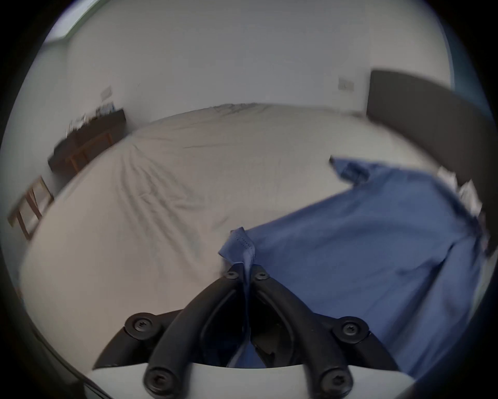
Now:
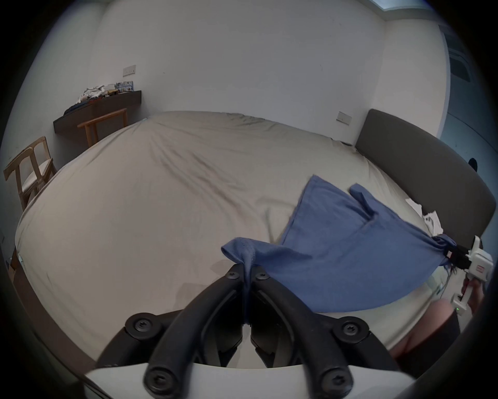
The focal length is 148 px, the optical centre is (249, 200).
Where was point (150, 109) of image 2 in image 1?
[136, 123]
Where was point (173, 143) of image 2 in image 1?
[128, 175]
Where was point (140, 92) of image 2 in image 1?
[122, 110]
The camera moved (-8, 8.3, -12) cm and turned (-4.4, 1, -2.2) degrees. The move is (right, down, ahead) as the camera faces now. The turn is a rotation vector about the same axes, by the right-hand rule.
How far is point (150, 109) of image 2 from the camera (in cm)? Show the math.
Match in image 1: (136, 123)
Lens distortion: too large to triangulate
Estimated depth ≈ 103.9 cm
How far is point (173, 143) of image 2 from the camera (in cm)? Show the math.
Match in image 1: (128, 175)
Lens distortion: too large to triangulate
Estimated depth ≈ 40.9 cm
